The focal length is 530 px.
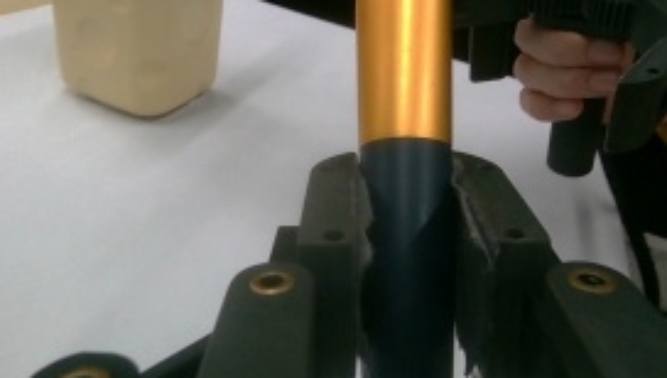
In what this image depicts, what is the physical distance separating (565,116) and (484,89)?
0.886 ft

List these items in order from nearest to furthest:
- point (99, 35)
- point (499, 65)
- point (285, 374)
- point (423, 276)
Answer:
point (285, 374) < point (423, 276) < point (499, 65) < point (99, 35)

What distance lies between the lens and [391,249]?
0.081m

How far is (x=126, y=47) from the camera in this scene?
308 millimetres

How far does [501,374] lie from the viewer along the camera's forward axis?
68 millimetres

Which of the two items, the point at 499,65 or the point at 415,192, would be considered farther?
the point at 499,65

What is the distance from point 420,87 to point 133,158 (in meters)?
0.257

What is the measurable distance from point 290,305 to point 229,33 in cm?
46.8

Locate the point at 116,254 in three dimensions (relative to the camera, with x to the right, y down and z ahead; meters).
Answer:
(-0.098, 0.029, 0.245)

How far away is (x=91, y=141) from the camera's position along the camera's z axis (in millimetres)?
313

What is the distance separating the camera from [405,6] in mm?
84

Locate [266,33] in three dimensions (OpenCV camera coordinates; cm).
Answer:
(-6.4, -15.0, 50.7)

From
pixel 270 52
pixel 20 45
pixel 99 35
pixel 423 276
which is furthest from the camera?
pixel 270 52

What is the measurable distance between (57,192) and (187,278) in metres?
0.088

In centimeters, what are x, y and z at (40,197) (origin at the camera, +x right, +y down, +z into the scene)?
(-14.3, 0.4, 26.5)

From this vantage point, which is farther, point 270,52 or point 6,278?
point 270,52

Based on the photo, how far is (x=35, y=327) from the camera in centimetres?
20.7

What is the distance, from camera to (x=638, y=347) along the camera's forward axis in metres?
0.049

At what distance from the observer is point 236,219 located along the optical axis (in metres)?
0.280

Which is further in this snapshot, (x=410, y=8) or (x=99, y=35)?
(x=99, y=35)

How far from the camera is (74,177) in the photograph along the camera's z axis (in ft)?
0.927

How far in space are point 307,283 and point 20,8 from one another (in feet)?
1.719

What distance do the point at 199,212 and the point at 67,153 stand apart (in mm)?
86
